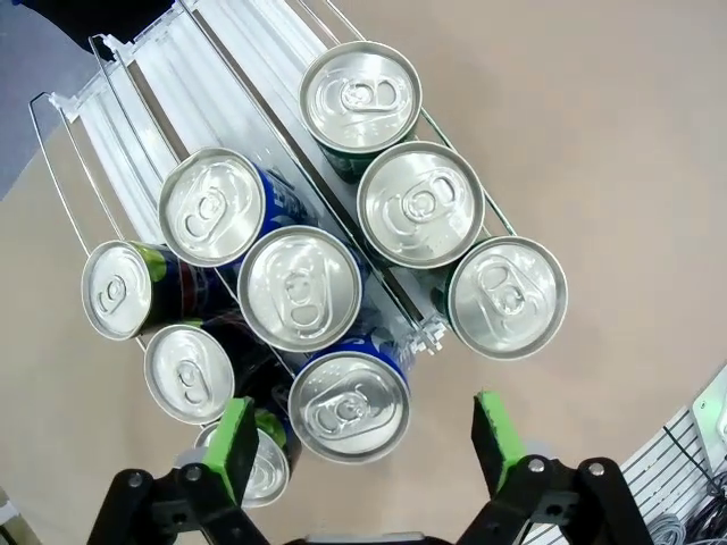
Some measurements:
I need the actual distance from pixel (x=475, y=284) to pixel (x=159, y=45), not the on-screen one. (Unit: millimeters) That's roughly 343 millimeters.
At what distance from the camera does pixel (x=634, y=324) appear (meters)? About 0.30 meters.
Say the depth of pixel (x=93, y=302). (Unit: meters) Depth: 0.19 meters.
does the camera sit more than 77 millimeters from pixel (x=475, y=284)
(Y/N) Y.
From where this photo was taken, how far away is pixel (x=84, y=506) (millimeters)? I'd say 333 millimeters.
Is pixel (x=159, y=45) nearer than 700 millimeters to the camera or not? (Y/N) Y.
